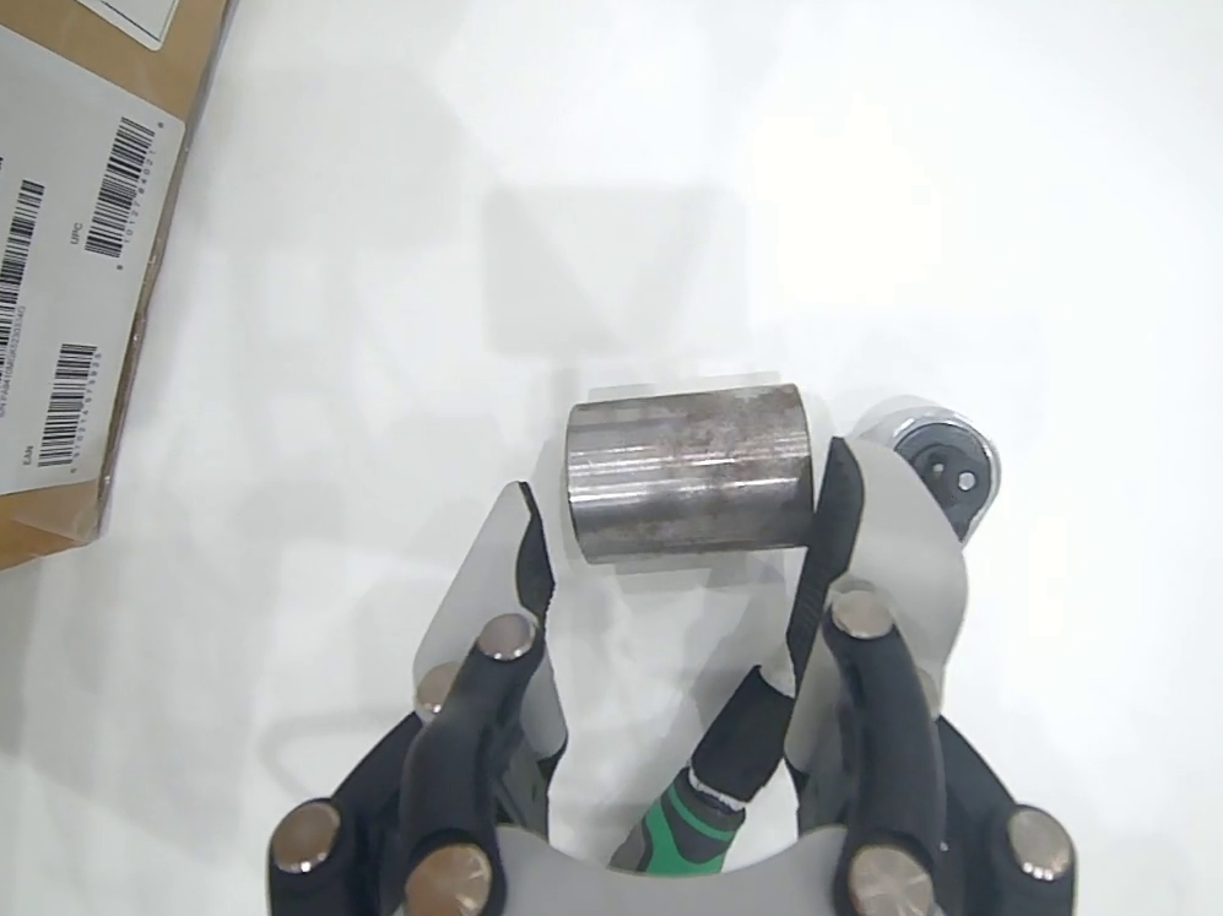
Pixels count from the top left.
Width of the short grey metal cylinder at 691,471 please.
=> Approx. 0.034 metres.
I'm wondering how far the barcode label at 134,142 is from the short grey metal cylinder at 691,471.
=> Approx. 0.152 metres.
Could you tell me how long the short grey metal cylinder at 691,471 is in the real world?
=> Approx. 0.050 metres.
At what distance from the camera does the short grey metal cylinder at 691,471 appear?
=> Approx. 0.123 metres.
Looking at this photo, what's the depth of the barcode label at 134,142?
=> Approx. 0.128 metres.
